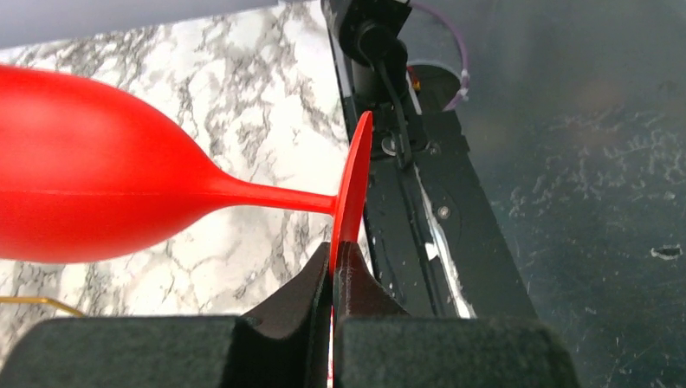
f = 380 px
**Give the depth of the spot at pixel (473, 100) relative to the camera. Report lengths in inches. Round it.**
18 in

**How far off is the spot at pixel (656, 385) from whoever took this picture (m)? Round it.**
0.27 m

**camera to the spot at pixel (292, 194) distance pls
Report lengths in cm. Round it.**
15 cm

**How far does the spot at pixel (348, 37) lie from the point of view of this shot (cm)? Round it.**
36 cm

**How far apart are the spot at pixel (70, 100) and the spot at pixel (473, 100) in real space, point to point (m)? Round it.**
0.41 m

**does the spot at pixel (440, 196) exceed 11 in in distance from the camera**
Yes

